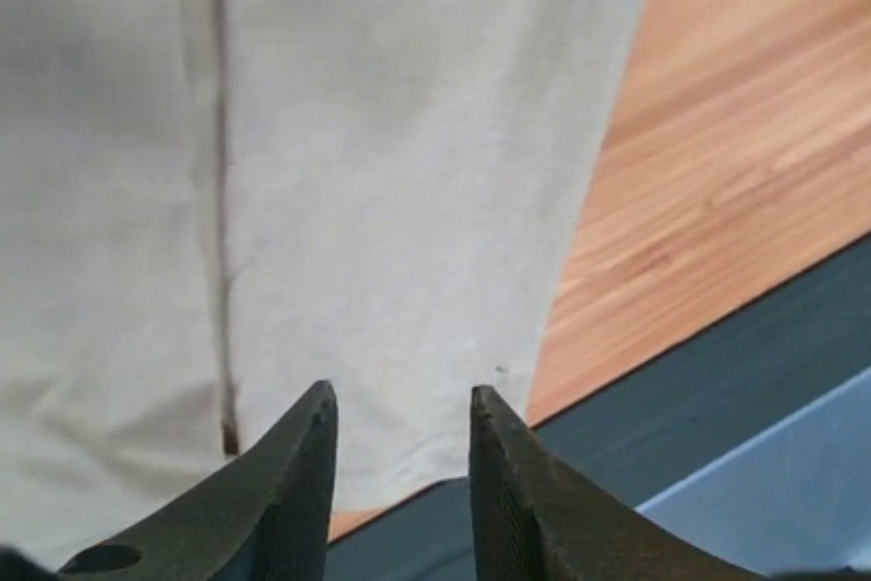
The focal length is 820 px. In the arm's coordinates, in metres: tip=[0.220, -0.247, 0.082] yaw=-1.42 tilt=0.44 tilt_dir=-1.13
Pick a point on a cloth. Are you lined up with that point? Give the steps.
Cloth: at (153, 111)
Going straight down, the gripper lands at: (278, 190)
Error right in the picture ≈ -0.025 m
Error up in the picture ≈ 0.028 m
Picture right, in the arm's axes = (cos(yaw), sin(yaw)) = (cos(-1.42), sin(-1.42)) = (0.150, -0.989)
Picture up, in the arm's axes = (-sin(yaw), cos(yaw)) = (0.989, 0.150)
Move = error right × picture right + error up × picture up = -0.025 × (0.150, -0.989) + 0.028 × (0.989, 0.150) = (0.024, 0.029) m
New position = tip + move = (0.220, -0.247) + (0.024, 0.029) = (0.244, -0.218) m
Length of the move = √(0.024² + 0.029²) = 0.038 m
Lined up (within 0.02 m)? 0.038 ≥ 0.02, so no
